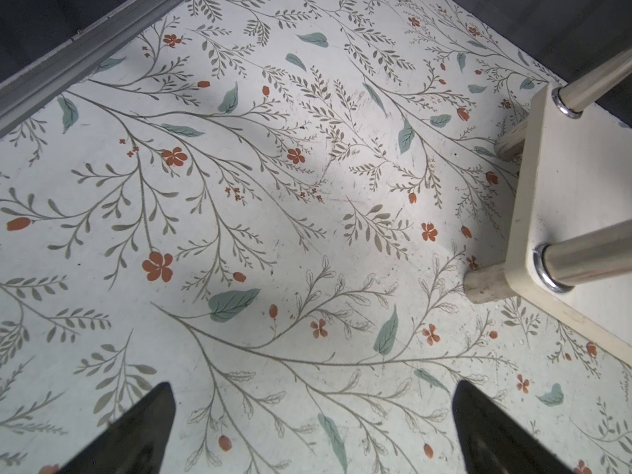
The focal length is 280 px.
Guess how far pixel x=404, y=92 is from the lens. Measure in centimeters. 29.2 cm
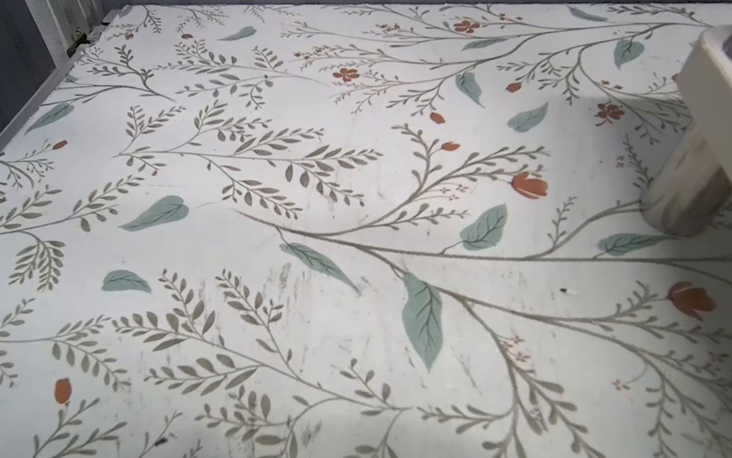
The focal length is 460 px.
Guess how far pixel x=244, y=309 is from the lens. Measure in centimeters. 17.7 cm
